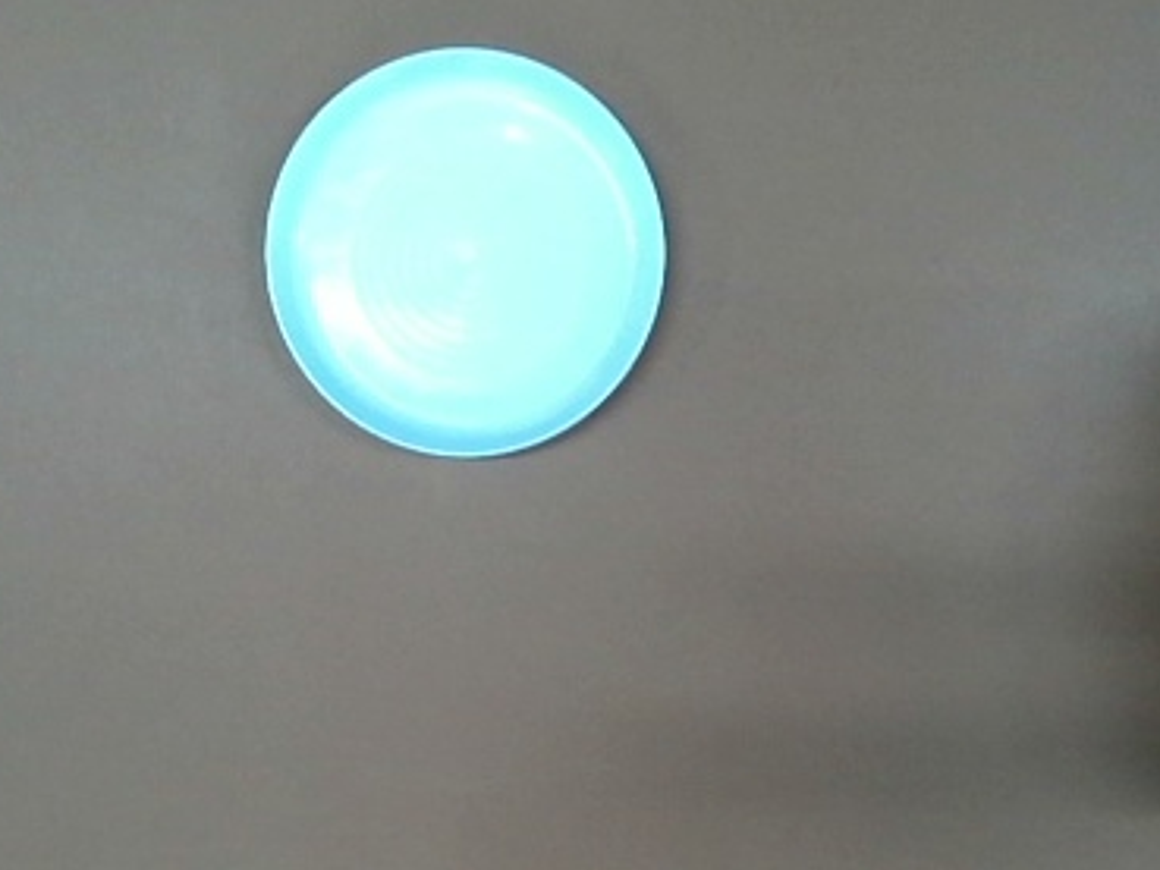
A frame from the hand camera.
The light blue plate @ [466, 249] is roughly 18.7 centimetres across.
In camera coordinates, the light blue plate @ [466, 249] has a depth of 57.1 centimetres.
